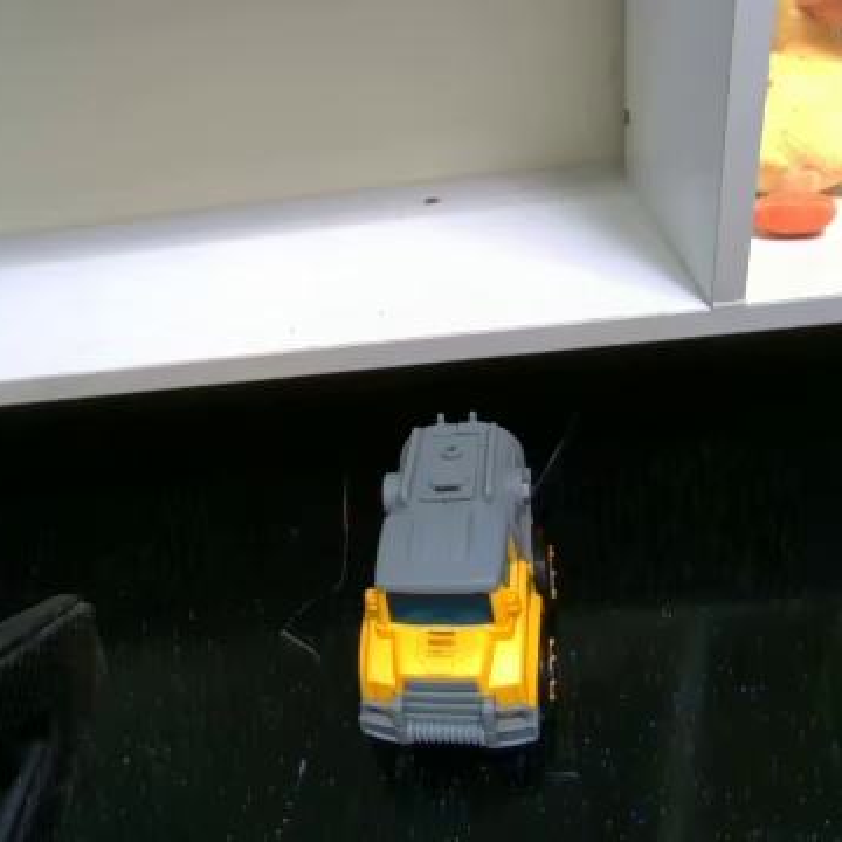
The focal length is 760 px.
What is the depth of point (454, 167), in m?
0.448
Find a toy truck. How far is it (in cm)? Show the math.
Location: (457, 635)
Edge pixels: (457, 424), (457, 744)
Size in the image = 744 - 424 = 320 px
True size ≈ 10.6 cm
Depth = focal length × true size / size in the image = 760 × 10.6 / 320 = 25.2 cm
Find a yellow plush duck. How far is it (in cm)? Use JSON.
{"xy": [824, 106], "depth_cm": 33.2}
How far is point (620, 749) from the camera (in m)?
0.248
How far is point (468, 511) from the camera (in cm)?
24.4
